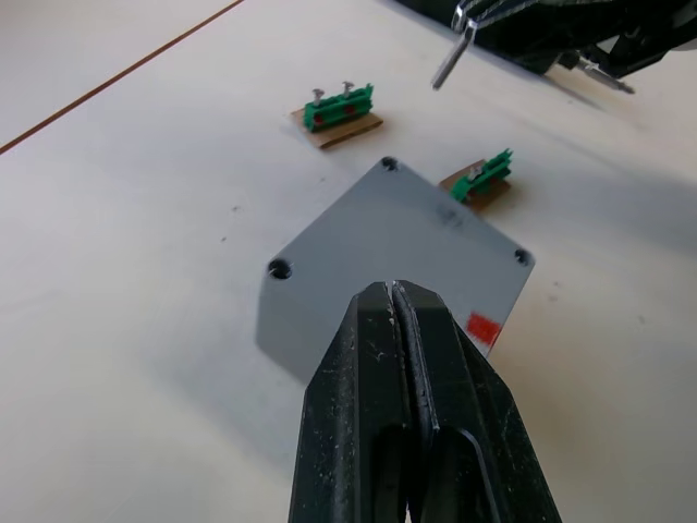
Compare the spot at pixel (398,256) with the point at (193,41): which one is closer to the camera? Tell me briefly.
The spot at pixel (398,256) is closest.

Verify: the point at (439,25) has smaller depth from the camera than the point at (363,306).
No.

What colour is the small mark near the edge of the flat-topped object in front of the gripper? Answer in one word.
Red

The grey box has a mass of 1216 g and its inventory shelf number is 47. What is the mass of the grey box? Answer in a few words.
1216 g

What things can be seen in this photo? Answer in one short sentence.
A grey box, two green parts with screws on brown bases, a black gripper and part of another black device are on or above a white surface.

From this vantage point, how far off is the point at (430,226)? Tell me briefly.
The depth is 162 mm.

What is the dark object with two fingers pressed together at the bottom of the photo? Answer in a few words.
A robot gripper

